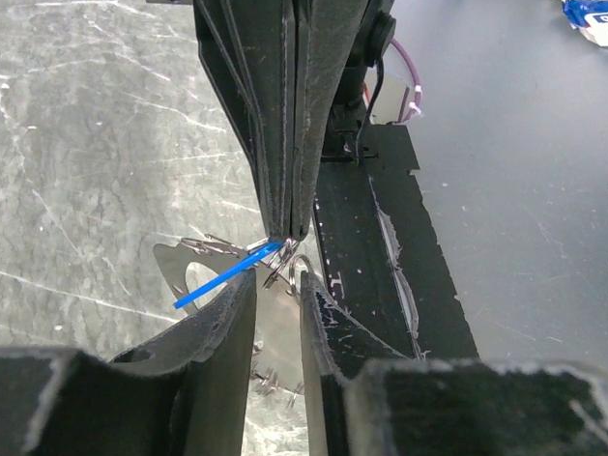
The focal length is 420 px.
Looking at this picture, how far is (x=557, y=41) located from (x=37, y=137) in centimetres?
71.1

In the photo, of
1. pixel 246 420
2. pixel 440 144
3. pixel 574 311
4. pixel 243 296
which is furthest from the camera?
pixel 440 144

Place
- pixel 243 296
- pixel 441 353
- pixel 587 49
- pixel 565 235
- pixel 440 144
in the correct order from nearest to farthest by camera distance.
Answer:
pixel 243 296 → pixel 441 353 → pixel 565 235 → pixel 440 144 → pixel 587 49

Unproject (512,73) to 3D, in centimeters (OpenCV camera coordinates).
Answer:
(28.3, -20.9, 57.0)

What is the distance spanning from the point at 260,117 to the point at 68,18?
559 mm

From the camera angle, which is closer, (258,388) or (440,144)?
(258,388)

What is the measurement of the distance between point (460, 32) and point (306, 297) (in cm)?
61.7

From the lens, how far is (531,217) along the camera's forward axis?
17.47 inches

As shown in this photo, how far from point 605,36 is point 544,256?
429 mm

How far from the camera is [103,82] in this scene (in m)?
0.473

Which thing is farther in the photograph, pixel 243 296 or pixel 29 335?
pixel 29 335

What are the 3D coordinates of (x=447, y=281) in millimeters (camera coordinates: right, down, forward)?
(133, 50, 390)

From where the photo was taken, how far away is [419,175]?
45.3cm

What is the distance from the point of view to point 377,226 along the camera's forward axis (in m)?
0.414

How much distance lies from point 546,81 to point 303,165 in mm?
590

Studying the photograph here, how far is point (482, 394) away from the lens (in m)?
0.032

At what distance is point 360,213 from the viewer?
16.51 inches

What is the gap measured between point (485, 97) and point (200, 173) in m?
0.373

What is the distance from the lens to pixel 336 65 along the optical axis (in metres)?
0.107

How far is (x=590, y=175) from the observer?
1.603 feet

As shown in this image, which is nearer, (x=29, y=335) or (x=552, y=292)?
(x=29, y=335)

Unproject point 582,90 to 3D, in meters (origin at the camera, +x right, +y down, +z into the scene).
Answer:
(0.379, -0.187, 0.572)

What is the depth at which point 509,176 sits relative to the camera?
470 millimetres
